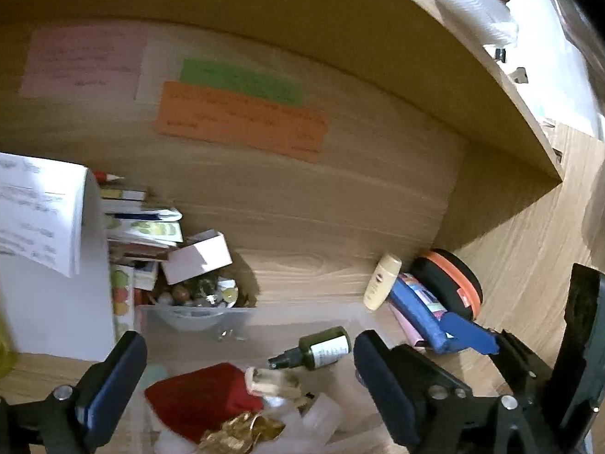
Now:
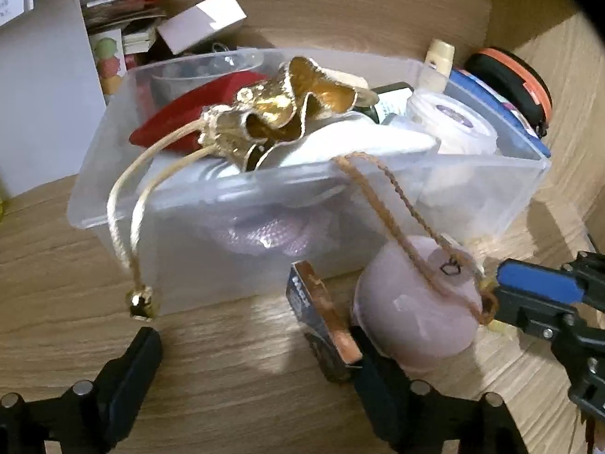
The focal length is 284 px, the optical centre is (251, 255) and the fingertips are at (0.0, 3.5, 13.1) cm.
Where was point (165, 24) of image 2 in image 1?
[167, 260]
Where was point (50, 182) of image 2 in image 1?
[58, 356]
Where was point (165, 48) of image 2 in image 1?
[164, 280]
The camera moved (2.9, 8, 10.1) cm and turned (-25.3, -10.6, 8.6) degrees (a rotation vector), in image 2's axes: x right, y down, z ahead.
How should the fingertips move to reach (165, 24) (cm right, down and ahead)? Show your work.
Match in image 1: (167, 260)
Lens distortion: too large to triangulate
Depth ≈ 17.1 cm
Right of the camera ≈ -7.2 cm
Down from the camera ≈ -19.5 cm
From the fingertips = (right, down, depth) - fingertips = (-7.2, -19.5, 17.1) - (0.0, 3.5, 13.1) = (-7.2, -23.0, 4.0) cm
Would the fingertips close on that exact spot? no
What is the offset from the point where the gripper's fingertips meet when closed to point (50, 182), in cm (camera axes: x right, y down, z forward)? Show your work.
Match in image 1: (58, 356)
Lens distortion: large, but it has little effect on this depth
Corrected for the turn = (58, 356) rotated by (25.3, 10.6, -8.6) degrees = (142, 243)
Disparity in x = 142 - 50 = 92 px
Pixels from centre = 142 - 251 = -109 px
Depth = (focal length · move right - pixels from centre · move ahead) / disparity = (284 · 2.9 - (-109) · 10.1) / 92 = (823.6 - (-1100.9)) / 92 = 1924.5 / 92 = 20.9 cm
Right of the camera ≈ -18.7 cm
Down from the camera ≈ -6.9 cm
From the fingertips = (right, down, depth) - fingertips = (-18.7, -6.9, 20.9) - (0.0, 3.5, 13.1) = (-18.7, -10.4, 7.8) cm
Would the fingertips close on that exact spot? no
